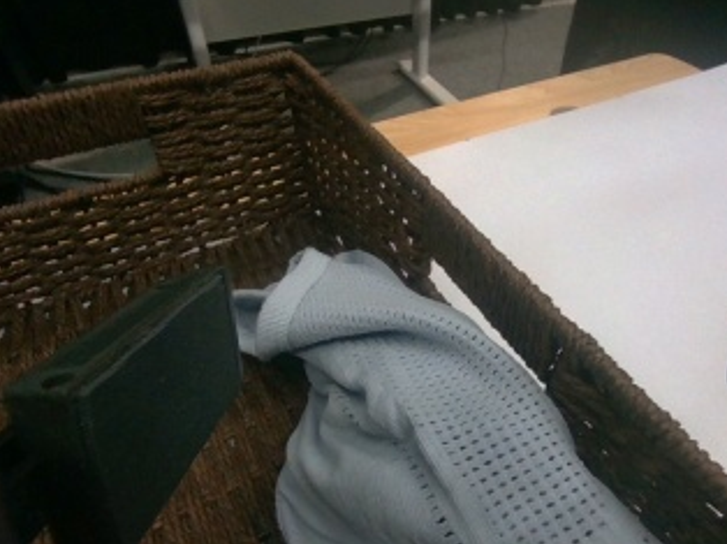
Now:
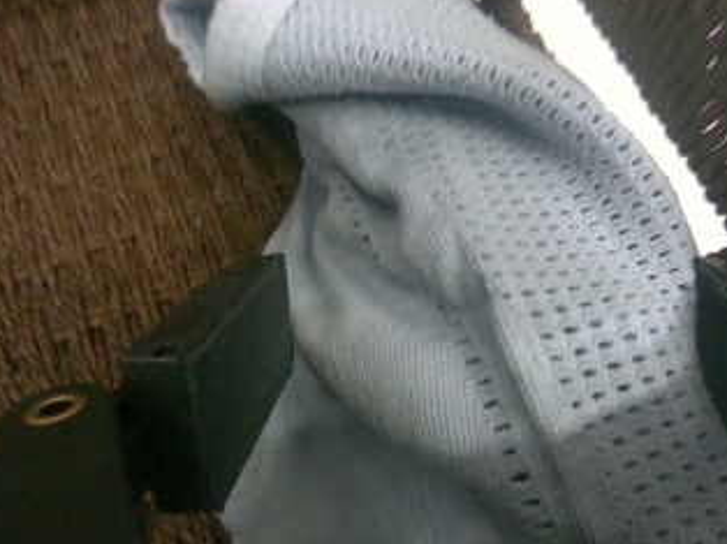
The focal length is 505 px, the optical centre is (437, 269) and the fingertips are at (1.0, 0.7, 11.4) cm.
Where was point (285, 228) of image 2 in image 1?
[301, 427]
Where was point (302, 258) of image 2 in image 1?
[313, 439]
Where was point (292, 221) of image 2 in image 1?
[305, 421]
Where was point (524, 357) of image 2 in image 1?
[434, 455]
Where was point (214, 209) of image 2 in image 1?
[244, 432]
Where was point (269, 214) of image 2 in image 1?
[283, 429]
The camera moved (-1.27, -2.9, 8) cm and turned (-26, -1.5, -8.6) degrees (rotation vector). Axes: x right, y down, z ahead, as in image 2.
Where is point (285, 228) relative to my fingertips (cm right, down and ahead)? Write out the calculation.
Match in image 1: (301, 427)
Lens distortion: small
With the camera's turn undone = (301, 427) rotated by (26, 1.5, 8.6) degrees = (314, 173)
Parallax in y = 173 − 228 = -55 px
Pixels from centre = 173 − 269 = -96 px
Depth = (focal length × move down − pixels from centre × move ahead) ÷ parallax = (505 × (-2.9) − (-96) × 8) ÷ (-55) = (-1464.5 − (-768)) ÷ (-55) = -696.5 ÷ (-55) = 12.7 cm
Right of the camera = (x − centre x) × depth ÷ focal length = (285 − 437) × 12.7 ÷ 505 = -3.8 cm
Down from the camera = (y − centre y) × depth ÷ focal length = (228 − 269) × 12.7 ÷ 505 = -1.0 cm
Offset = (right, down, depth) − fingertips = (-3.8, -1.0, 12.7) − (1.0, 0.7, 11.4) = (-4.8, -1.7, 1.3) cm
Between the fingers? no
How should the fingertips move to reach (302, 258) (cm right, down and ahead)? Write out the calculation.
Match in image 1: (313, 439)
Lens distortion: small
With the camera's turn undone = (313, 439) rotated by (26, 1.5, 8.6) degrees = (325, 185)
Parallax in y = 185 − 258 = -73 px
Pixels from centre = 185 − 269 = -84 px
Depth = (focal length × move down − pixels from centre × move ahead) ÷ parallax = (505 × (-2.9) − (-84) × 8) ÷ (-73) = (-1464.5 − (-672)) ÷ (-73) = -792.5 ÷ (-73) = 10.9 cm
Right of the camera = (x − centre x) × depth ÷ focal length = (302 − 437) × 10.9 ÷ 505 = -2.9 cm
Down from the camera = (y − centre y) × depth ÷ focal length = (258 − 269) × 10.9 ÷ 505 = -0.2 cm
Offset = (right, down, depth) − fingertips = (-2.9, -0.2, 10.9) − (1.0, 0.7, 11.4) = (-3.9, -0.9, -0.5) cm
Between the fingers? maybe
